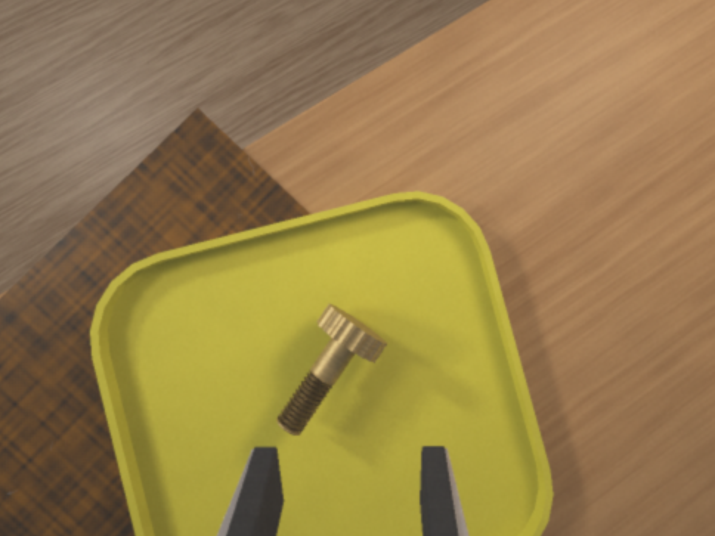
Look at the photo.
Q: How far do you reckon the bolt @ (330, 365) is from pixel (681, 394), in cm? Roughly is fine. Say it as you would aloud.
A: twenty-two centimetres
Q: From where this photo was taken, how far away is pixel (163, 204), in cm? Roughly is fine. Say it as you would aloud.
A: twenty-seven centimetres
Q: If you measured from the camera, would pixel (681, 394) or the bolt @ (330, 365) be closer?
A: the bolt @ (330, 365)
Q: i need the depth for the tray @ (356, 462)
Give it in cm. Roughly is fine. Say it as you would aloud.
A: twenty-seven centimetres
